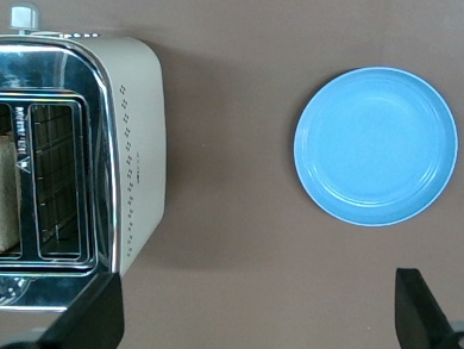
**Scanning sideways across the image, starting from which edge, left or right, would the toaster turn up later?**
right

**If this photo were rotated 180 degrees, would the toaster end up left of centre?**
no

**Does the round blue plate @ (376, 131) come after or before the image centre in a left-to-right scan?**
after

